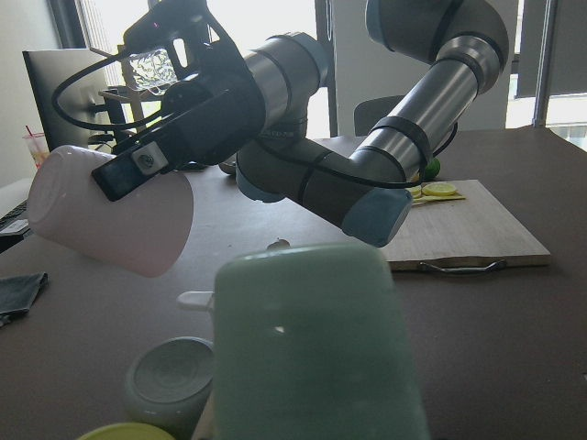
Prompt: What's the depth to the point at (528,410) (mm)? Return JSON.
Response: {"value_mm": 373}

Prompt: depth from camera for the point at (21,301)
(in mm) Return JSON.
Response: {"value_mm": 613}

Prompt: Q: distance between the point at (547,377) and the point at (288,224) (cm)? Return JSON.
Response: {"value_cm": 48.8}

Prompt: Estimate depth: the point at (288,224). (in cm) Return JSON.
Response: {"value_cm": 79.8}

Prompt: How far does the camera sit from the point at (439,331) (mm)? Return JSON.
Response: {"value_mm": 482}

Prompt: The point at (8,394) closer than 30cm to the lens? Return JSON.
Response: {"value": false}

